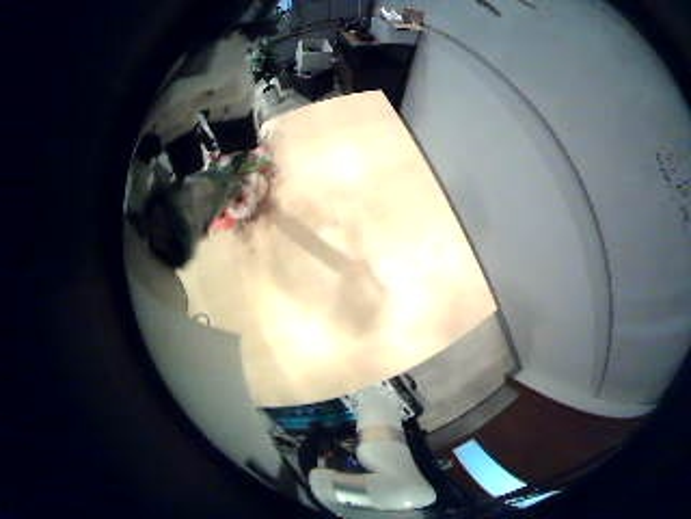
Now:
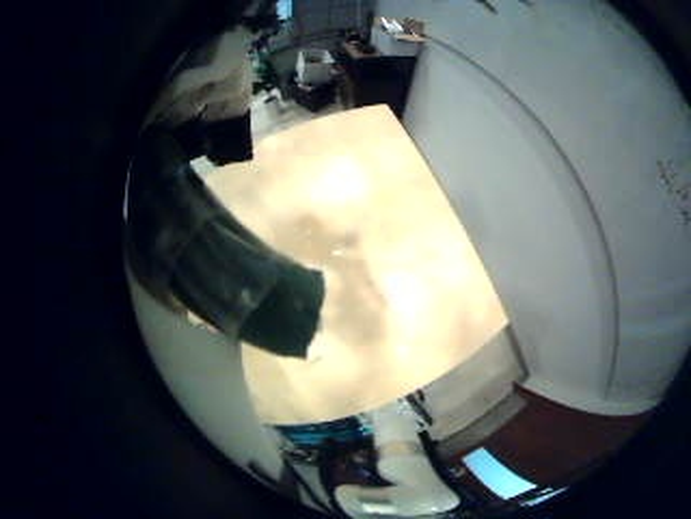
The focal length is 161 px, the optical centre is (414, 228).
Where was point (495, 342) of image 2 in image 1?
[487, 332]
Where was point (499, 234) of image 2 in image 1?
[495, 225]
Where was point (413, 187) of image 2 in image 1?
[408, 172]
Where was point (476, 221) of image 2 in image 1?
[472, 211]
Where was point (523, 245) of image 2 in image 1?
[518, 236]
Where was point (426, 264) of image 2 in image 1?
[419, 249]
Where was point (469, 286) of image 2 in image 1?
[461, 272]
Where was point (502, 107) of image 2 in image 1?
[502, 97]
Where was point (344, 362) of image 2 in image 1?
[335, 344]
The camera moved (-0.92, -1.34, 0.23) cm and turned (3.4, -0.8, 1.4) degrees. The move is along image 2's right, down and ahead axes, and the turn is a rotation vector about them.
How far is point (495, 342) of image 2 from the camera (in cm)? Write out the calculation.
Match in image 1: (487, 332)
Lens distortion: too large to triangulate
Depth by eye ≈ 97.8 cm
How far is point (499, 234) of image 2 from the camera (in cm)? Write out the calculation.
Match in image 1: (495, 225)
Lens distortion: small
With the camera's turn undone = (495, 225) rotated by (-3.4, 0.8, -1.4) degrees = (498, 233)
Disparity in x = 498 - 499 = -1 px, too small to triangulate
Depth by eye ≈ 83.5 cm
